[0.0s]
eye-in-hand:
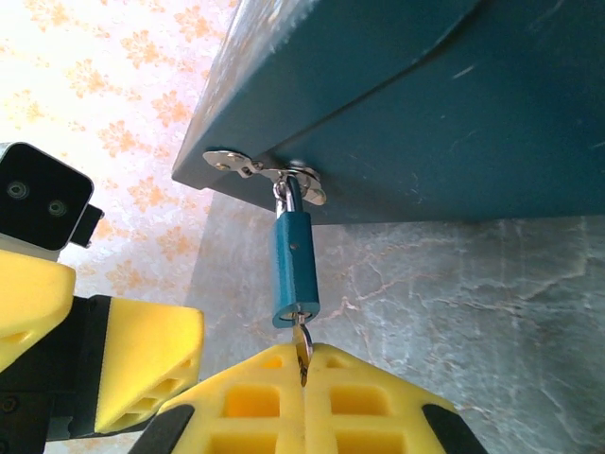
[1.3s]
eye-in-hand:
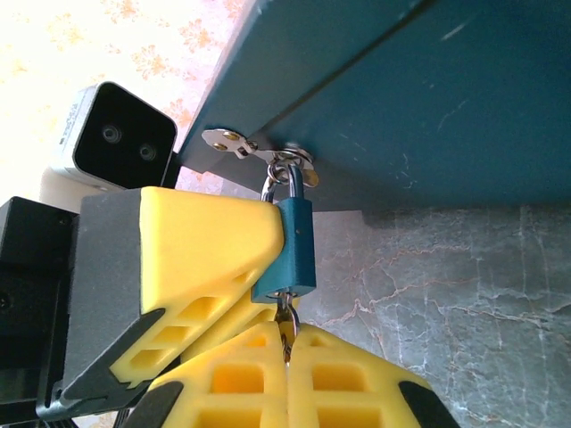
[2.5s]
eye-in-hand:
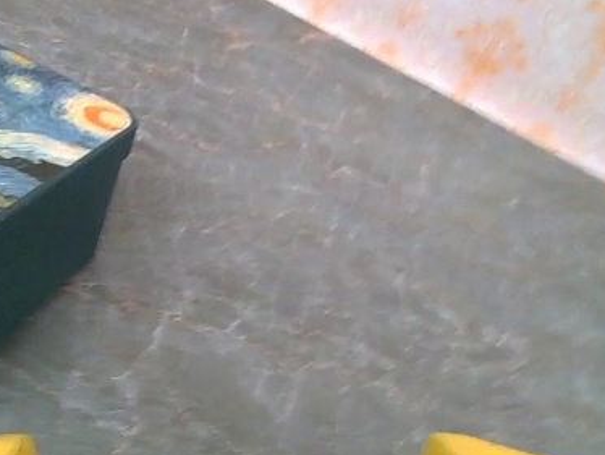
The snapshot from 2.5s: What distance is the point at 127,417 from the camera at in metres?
0.261 m
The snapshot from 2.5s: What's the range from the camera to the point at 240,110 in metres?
0.423 m
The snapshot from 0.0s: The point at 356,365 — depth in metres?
0.079 m
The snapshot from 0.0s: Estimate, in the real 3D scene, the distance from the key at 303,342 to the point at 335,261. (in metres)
0.109 m
